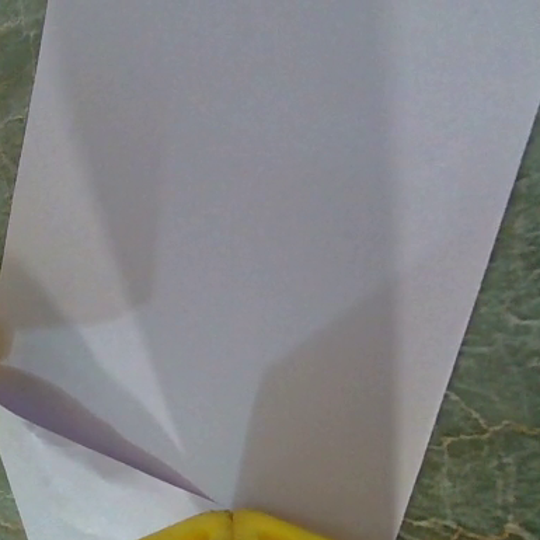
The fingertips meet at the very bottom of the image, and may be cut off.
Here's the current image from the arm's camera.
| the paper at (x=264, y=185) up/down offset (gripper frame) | Up: 55 mm. |
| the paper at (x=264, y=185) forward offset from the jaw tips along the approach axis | 22 mm. |
